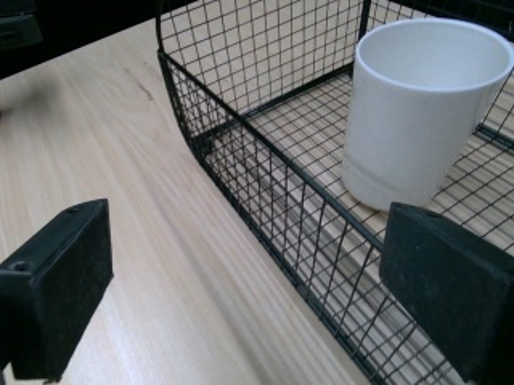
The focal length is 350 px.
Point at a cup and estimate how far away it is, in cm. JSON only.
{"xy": [416, 113], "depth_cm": 17.4}
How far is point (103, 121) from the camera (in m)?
0.382
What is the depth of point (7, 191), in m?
0.332
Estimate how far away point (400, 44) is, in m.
0.212
